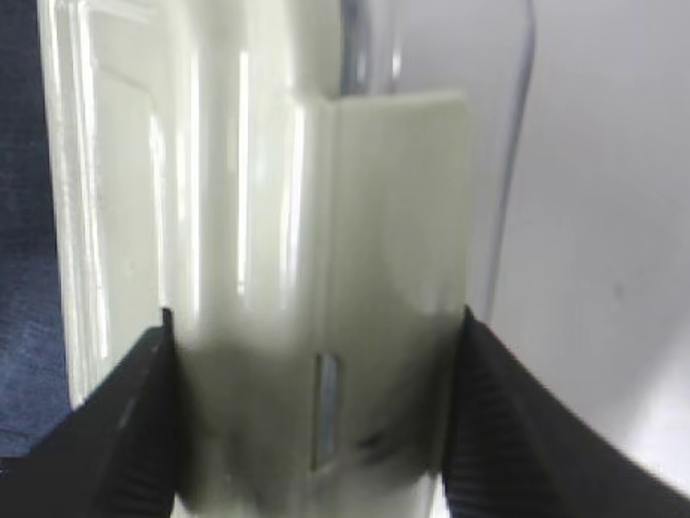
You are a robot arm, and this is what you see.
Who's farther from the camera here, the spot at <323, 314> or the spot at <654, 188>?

the spot at <654, 188>

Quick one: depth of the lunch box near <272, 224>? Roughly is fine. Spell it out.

nine centimetres

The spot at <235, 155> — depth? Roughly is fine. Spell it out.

nine centimetres

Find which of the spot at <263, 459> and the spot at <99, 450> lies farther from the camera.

the spot at <263, 459>

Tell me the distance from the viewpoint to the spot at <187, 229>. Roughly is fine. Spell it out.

ten centimetres

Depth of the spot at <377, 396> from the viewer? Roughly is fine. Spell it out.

ten centimetres

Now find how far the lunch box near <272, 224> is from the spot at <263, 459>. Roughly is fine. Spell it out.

three centimetres

